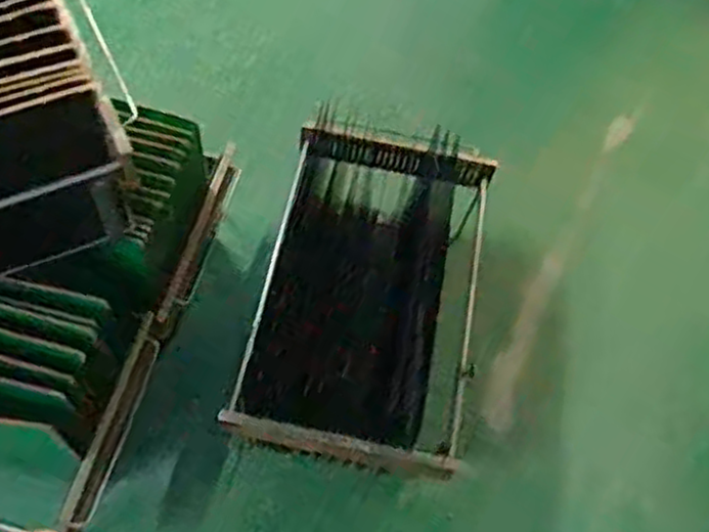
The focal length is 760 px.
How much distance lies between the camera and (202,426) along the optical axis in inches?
57.57

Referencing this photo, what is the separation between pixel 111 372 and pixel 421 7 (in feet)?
4.474

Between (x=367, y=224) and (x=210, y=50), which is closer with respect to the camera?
(x=367, y=224)

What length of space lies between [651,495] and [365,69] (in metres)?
1.221

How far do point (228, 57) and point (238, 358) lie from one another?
3.026 ft

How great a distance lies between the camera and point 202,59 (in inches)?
80.41

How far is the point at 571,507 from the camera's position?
150.1cm

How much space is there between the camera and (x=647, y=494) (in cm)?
154.3

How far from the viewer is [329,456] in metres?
1.492

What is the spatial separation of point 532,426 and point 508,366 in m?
0.142

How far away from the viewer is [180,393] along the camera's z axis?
146.7 centimetres

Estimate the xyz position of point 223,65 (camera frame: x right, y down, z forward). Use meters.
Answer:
(-0.352, -0.537, 2.033)

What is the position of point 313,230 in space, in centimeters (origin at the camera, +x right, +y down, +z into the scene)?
(-8.8, -7.5, 163.0)

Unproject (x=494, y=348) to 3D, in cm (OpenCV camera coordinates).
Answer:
(30.8, 18.2, 170.6)

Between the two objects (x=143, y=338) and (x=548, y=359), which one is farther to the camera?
(x=548, y=359)

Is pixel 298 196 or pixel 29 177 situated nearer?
pixel 29 177

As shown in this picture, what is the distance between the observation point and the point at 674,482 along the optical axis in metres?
1.566

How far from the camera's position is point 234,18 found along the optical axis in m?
2.106

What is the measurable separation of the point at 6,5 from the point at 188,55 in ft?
3.527

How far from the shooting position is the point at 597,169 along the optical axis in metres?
1.960

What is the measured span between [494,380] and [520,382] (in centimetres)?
5.6

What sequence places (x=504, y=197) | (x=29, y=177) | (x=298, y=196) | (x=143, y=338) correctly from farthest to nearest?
(x=504, y=197) > (x=298, y=196) > (x=143, y=338) > (x=29, y=177)

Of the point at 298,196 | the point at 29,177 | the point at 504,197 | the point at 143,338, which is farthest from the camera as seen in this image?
the point at 504,197
